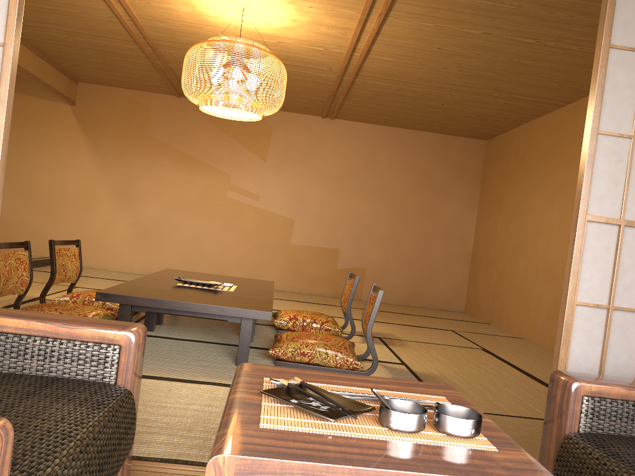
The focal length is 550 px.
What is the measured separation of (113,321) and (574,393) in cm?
123

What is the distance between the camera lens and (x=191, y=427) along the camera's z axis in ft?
7.21

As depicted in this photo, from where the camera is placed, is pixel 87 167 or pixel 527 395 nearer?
pixel 527 395

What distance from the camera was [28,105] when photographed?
742 centimetres

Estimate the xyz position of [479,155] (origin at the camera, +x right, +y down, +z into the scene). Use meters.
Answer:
(2.32, -1.35, 7.89)

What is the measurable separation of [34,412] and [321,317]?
358 cm

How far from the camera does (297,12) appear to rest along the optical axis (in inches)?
165

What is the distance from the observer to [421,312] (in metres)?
7.27

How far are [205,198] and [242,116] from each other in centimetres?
329

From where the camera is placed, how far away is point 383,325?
5694 millimetres

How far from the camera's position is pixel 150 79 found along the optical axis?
22.4 feet

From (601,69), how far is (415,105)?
4750 millimetres

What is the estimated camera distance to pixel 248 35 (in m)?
4.82

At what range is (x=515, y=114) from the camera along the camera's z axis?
20.8 ft

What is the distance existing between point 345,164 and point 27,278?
4.89 m

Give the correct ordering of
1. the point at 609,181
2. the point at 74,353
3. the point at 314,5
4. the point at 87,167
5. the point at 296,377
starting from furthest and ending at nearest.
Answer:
the point at 87,167 → the point at 314,5 → the point at 609,181 → the point at 74,353 → the point at 296,377

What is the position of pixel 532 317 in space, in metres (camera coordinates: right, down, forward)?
(2.30, 0.73, 5.86)

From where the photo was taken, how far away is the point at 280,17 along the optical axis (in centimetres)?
434

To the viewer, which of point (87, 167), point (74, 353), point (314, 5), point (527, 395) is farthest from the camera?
point (87, 167)

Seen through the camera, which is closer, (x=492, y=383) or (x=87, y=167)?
(x=492, y=383)

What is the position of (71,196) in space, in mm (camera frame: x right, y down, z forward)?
(-3352, -721, 7495)

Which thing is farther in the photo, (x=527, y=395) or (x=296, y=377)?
(x=527, y=395)

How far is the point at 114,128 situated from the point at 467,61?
491 centimetres
